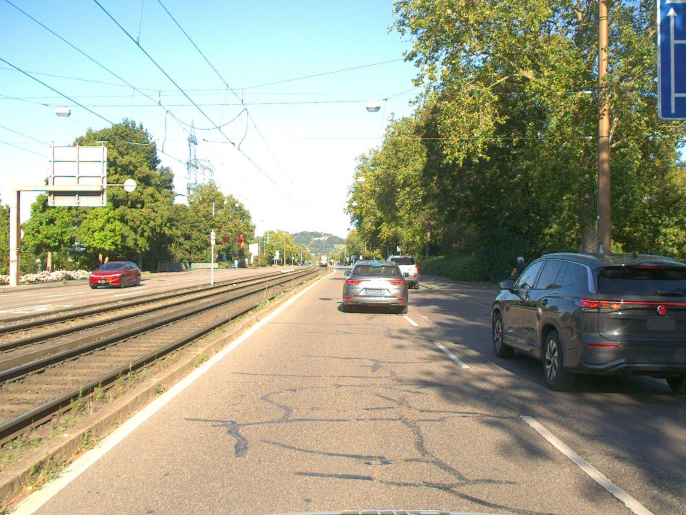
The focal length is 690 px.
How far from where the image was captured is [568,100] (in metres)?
26.3

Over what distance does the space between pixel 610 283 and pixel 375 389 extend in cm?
294

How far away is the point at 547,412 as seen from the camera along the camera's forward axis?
23.6ft

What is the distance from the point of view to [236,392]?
8028 mm

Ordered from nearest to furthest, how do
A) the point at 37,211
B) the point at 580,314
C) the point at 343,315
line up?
the point at 580,314 < the point at 343,315 < the point at 37,211

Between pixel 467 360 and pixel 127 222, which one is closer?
pixel 467 360

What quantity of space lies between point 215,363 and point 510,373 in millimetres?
4219

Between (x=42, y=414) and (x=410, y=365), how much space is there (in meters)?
5.06

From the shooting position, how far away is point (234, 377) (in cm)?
897

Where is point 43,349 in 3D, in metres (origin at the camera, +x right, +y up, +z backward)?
(-5.32, -1.55, -12.43)

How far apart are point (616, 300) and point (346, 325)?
9666 mm

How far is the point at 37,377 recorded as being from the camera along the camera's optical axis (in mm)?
10285

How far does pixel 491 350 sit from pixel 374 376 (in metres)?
3.58

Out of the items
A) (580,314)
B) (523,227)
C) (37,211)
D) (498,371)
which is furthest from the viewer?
(37,211)

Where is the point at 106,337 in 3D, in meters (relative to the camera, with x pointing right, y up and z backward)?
(-5.13, -1.66, -15.14)

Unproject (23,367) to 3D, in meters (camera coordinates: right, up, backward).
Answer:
(-5.15, -1.68, -11.30)

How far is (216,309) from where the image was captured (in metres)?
24.1

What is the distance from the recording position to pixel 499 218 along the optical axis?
118 ft

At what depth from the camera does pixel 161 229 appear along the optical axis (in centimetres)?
7351

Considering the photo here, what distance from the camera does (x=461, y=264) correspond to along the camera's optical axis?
166ft

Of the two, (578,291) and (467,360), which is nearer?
(578,291)

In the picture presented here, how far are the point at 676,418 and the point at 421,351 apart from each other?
5086mm

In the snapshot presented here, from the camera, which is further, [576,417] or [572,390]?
[572,390]
